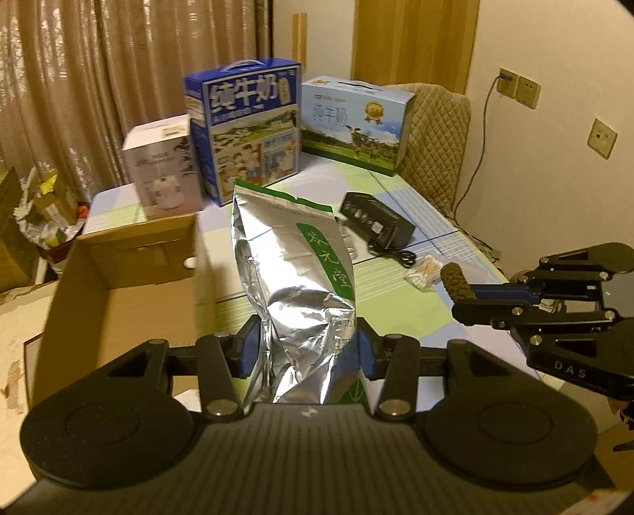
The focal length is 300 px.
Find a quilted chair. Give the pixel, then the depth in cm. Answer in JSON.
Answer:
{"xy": [435, 135], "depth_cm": 90.8}

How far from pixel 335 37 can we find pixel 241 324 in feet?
2.747

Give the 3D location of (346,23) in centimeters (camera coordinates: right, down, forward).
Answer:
(10.1, -64.8, 64.8)

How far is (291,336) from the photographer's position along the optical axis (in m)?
0.126

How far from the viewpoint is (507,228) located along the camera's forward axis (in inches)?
35.87

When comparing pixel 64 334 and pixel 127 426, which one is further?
pixel 64 334

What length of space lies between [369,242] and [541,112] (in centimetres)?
75.3

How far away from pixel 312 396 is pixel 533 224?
1033 millimetres

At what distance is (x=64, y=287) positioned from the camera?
302 mm

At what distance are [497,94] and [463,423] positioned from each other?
1.102 meters

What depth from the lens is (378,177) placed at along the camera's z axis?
72.9 cm

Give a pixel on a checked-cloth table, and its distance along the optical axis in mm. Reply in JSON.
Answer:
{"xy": [396, 190], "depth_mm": 688}

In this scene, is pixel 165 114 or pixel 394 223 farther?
pixel 165 114

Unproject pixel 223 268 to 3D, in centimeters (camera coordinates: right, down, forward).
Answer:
(-15.3, 2.9, 50.2)

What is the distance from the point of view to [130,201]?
62.6 centimetres

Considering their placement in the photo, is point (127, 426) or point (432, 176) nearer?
point (127, 426)

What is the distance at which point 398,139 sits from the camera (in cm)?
65.3

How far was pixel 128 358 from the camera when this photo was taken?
0.248 feet

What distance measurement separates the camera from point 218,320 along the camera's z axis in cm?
42.7
